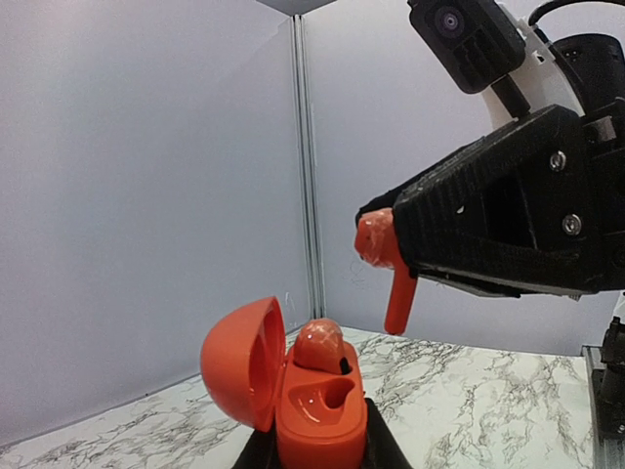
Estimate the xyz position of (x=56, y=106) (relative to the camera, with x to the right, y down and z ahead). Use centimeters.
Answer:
(-46.5, -23.9, 42.2)

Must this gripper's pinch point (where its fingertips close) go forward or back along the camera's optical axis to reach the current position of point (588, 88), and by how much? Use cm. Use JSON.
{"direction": "forward", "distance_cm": 3.4}

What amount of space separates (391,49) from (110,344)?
0.915 metres

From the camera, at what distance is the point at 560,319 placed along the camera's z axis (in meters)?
0.567

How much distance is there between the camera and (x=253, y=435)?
7.1 cm

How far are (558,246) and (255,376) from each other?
9.9cm

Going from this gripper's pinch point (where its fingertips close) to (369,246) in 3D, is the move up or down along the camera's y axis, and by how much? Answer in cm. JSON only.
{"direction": "up", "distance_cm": 5.2}

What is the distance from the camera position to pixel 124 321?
539 mm

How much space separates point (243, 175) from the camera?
0.771m

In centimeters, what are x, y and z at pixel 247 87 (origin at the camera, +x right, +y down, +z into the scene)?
(-18.0, -39.0, 76.5)

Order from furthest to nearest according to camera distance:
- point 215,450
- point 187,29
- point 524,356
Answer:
point 187,29, point 524,356, point 215,450

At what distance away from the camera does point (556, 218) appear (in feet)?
0.293

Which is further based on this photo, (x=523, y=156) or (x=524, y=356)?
(x=524, y=356)

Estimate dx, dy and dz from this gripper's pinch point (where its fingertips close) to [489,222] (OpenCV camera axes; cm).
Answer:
(6.4, -6.0, 2.1)

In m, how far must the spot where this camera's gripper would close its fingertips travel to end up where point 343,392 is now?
0.022

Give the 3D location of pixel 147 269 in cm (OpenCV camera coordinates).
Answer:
(-33.2, 5.5, 58.4)

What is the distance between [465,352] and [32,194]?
2.887 feet

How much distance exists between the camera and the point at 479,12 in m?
0.100

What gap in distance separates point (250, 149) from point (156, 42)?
0.347 metres

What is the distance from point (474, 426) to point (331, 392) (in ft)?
1.481

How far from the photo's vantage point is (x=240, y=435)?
1.418 feet

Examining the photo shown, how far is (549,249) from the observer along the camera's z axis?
0.092m

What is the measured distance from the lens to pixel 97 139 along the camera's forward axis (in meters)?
0.493

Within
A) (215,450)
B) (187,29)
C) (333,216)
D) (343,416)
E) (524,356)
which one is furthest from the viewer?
(333,216)

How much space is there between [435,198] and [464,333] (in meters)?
0.748

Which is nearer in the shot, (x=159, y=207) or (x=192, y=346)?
(x=159, y=207)

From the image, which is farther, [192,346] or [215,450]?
[192,346]
